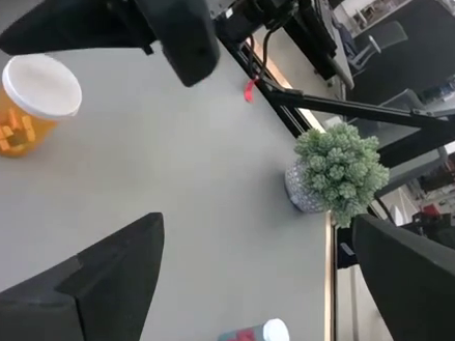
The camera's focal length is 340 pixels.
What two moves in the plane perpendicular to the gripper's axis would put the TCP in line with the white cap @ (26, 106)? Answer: You'd move 12.6 cm left and 2.4 cm up.
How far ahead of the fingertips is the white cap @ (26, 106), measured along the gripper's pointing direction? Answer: Something like 9.3 cm.
